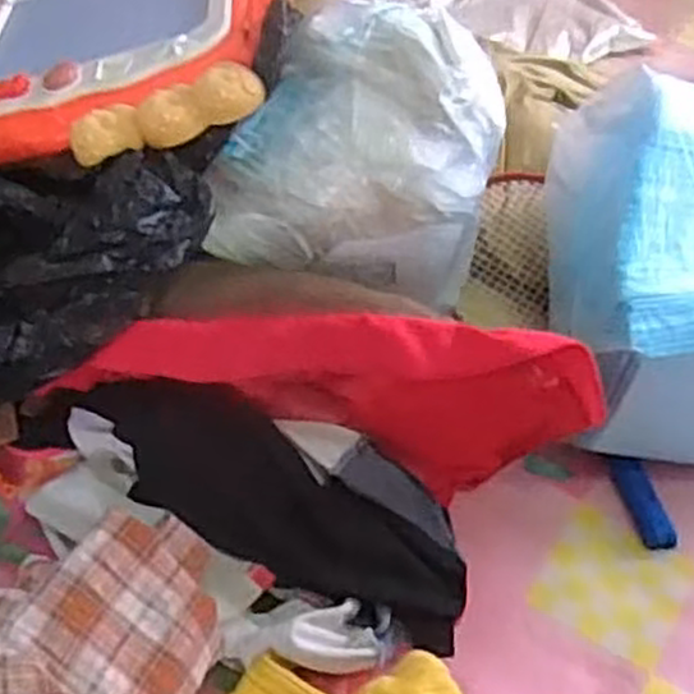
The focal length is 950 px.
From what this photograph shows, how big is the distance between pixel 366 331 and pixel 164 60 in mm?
303

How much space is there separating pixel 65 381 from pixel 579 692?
1.487ft

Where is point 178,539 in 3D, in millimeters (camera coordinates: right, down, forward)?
(-121, 138, 680)

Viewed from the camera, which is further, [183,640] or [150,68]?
[150,68]

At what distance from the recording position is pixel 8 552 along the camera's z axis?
77.8 centimetres

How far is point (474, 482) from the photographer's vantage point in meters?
0.834

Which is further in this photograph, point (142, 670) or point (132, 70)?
point (132, 70)

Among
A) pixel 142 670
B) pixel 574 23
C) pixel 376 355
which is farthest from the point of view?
pixel 574 23

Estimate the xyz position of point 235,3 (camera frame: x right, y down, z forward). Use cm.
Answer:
(-10.2, -31.5, 86.8)

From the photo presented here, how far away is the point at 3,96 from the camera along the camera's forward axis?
809 millimetres

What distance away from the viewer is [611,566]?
0.781 m

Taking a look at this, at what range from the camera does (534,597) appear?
76.2 centimetres

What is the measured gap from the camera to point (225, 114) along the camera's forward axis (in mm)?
752

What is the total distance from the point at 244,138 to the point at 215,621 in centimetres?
37.1

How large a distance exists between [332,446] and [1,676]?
0.926 ft

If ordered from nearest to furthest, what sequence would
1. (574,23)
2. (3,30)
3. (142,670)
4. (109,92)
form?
(142,670), (109,92), (3,30), (574,23)

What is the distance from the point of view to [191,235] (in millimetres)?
720

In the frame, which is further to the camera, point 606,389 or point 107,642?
point 606,389

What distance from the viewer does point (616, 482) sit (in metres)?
0.833

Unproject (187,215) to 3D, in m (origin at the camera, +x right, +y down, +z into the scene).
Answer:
(-0.121, -0.100, 0.719)

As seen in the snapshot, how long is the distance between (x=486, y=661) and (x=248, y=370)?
0.960ft

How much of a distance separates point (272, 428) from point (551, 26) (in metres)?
0.871

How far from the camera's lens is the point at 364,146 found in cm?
73.4
